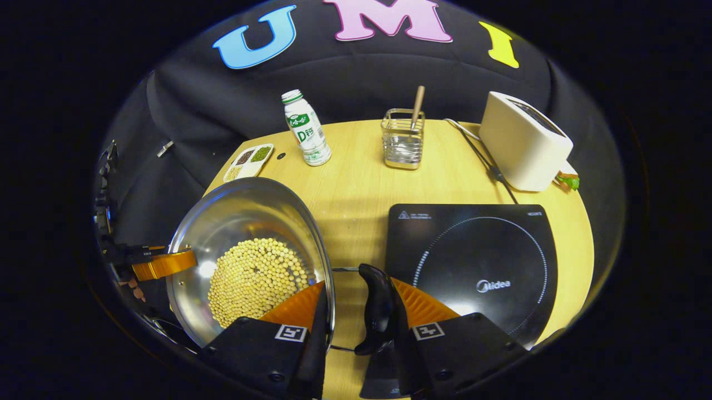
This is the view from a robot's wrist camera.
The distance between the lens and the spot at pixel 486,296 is 0.146 meters.
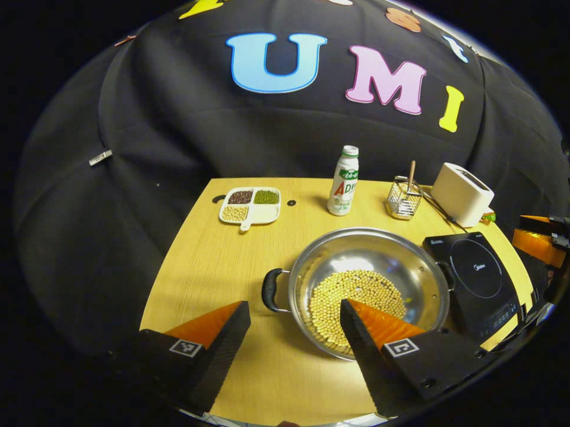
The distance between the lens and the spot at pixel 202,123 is 0.535 meters.
